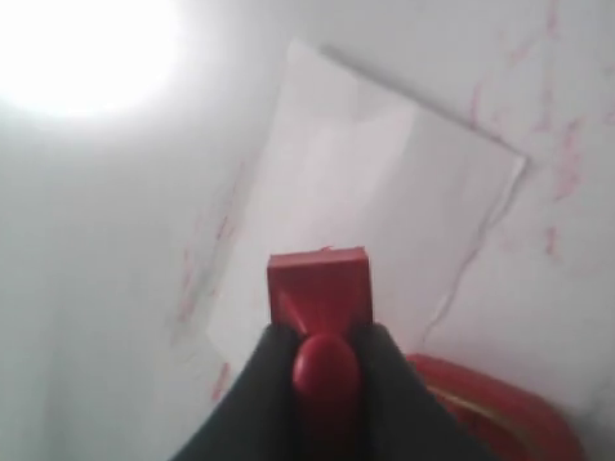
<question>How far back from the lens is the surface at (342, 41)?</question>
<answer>Estimated at 0.230 m.</answer>
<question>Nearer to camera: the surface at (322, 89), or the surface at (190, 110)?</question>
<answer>The surface at (322, 89).</answer>
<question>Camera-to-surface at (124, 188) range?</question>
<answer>Maybe 0.351 m.</answer>
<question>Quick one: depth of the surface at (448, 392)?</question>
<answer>Its depth is about 0.189 m.</answer>
